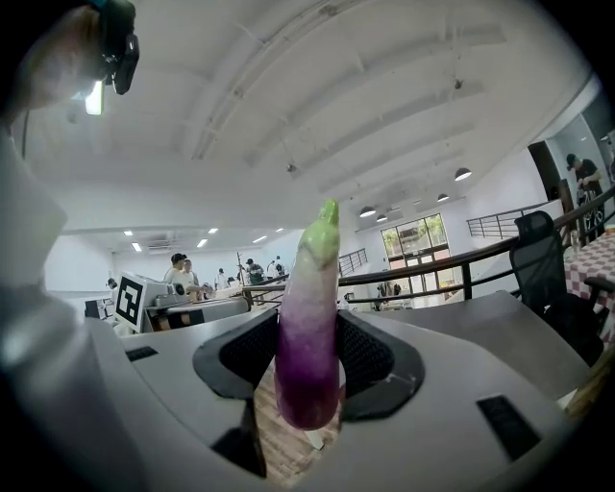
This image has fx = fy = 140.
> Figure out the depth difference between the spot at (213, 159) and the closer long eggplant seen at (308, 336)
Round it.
1.9 meters
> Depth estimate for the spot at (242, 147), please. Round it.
2.2 meters
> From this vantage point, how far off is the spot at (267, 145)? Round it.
2.3 meters
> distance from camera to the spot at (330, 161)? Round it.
3.3 meters
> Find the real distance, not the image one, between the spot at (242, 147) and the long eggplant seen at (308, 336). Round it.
2.9 meters
